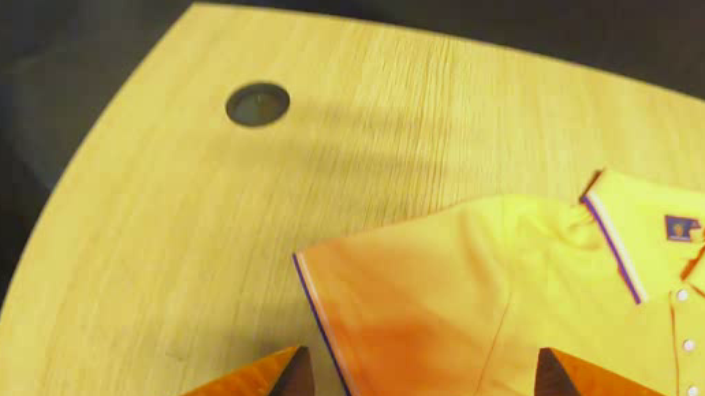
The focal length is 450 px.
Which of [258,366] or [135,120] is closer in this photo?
[258,366]

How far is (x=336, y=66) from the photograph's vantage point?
414mm

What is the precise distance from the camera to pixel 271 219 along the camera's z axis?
32.5cm

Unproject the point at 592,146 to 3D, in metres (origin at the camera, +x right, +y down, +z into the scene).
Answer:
(0.221, -0.052, 0.359)

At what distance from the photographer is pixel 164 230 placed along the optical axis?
0.319 m

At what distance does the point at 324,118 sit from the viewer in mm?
377

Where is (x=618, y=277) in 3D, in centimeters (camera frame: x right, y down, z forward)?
(19.8, 7.4, 28.2)

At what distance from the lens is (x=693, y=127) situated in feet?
1.221

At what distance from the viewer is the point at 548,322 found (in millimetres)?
269

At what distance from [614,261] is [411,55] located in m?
0.298

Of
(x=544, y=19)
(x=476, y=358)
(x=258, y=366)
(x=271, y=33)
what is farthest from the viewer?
(x=271, y=33)

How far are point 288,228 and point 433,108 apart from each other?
180mm

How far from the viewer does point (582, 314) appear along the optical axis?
0.271m

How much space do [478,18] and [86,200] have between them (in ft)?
1.379

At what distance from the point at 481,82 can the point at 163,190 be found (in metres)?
0.316

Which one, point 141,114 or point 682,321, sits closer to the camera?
point 682,321

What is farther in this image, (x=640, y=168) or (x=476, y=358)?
(x=640, y=168)

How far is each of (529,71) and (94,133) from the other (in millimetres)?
449

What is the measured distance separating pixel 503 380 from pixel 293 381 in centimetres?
17.6

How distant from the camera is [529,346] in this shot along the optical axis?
26.2 cm

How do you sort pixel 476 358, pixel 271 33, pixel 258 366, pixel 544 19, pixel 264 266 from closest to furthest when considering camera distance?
pixel 258 366
pixel 476 358
pixel 264 266
pixel 544 19
pixel 271 33

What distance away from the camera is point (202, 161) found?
0.353m

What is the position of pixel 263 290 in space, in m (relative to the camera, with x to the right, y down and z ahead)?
(-0.064, 0.073, 0.294)
